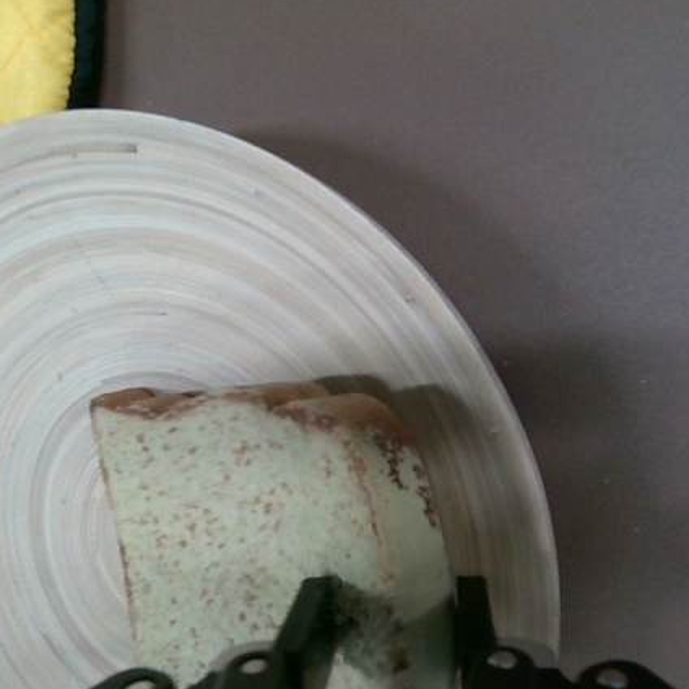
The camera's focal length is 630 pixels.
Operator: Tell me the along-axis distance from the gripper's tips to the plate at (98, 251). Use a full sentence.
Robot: Along where the gripper points, the separation between its tips and the plate at (98, 251) is 0.065 meters.
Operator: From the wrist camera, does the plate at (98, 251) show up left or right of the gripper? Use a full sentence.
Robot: To grasp the plate at (98, 251), the jaws have to slide left.
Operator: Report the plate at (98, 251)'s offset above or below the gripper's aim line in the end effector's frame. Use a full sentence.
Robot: The up/down move of the end effector in its own frame that lines it up with the plate at (98, 251) is 0.099 meters up.
